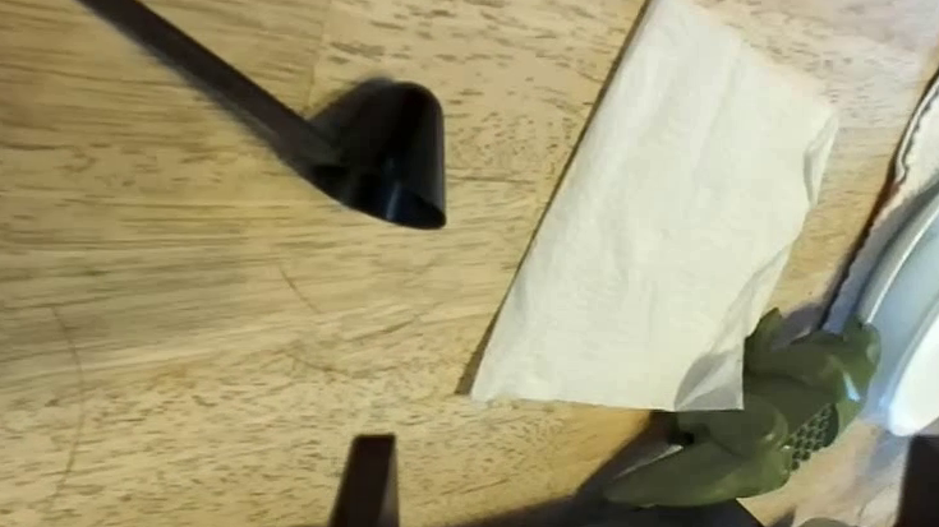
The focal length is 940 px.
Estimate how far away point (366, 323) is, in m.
0.266
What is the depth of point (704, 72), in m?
0.305
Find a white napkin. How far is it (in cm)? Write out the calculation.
Location: (649, 272)
Edge pixels: (601, 404), (752, 49)
Apparent span = √((752 - 601)² + (404 - 49)²) = 386 px
Real span ≈ 14.1 cm
Depth = focal length × real span / apparent span = 940 × 14.1 / 386 = 34.3 cm
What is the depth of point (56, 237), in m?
0.194
